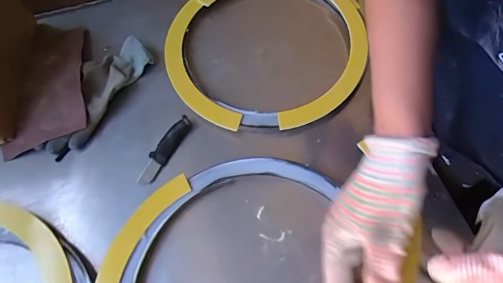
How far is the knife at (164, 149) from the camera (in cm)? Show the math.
Opposite edges: (188, 118), (138, 183)
Actual span parallel to the image plane ≈ 11.9 cm
Span in the image = √((188 - 138)² + (183 - 118)²) = 82 px
Focal length ≈ 370 px
Distance from the camera = focal length · actual span / span in the image = 370 · 11.9 / 82 = 53.7 cm
